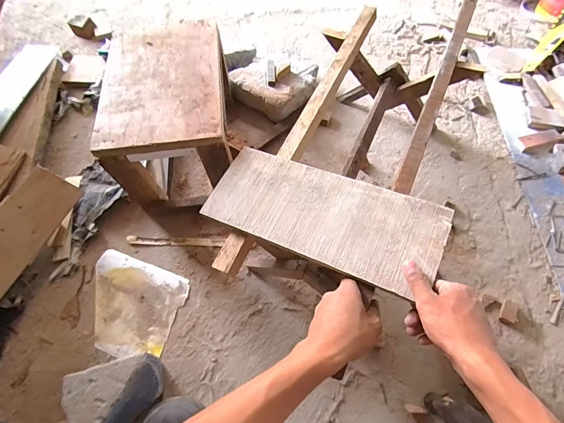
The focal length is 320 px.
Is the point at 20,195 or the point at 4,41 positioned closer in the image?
the point at 20,195

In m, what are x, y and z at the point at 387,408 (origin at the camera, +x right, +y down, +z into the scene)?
(0.175, 0.328, 0.538)

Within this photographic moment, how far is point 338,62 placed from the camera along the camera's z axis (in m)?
0.68

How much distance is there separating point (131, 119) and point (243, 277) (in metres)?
0.36

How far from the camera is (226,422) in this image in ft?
0.91

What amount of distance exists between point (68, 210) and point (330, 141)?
0.63 meters

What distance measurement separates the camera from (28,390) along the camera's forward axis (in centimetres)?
56.8

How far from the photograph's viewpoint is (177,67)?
2.110ft

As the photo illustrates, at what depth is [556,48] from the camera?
880mm

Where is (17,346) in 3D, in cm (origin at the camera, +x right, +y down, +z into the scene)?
(-48.6, 24.9, 59.6)

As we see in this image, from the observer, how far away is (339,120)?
841 millimetres

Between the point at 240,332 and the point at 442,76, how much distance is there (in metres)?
0.61

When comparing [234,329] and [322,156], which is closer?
[234,329]

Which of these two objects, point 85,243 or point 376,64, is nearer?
point 85,243

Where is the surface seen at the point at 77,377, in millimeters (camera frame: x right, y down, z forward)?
(-320, 261, 507)

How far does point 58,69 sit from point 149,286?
0.75 meters

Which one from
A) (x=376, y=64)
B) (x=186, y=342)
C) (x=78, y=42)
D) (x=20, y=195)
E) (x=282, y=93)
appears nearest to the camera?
(x=186, y=342)

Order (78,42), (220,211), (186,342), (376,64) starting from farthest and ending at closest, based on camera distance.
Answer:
(78,42)
(376,64)
(186,342)
(220,211)

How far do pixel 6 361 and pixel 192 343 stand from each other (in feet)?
1.09

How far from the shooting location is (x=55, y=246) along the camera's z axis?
27.21 inches

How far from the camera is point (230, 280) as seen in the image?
2.129 ft

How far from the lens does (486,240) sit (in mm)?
675

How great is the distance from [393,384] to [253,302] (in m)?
0.28
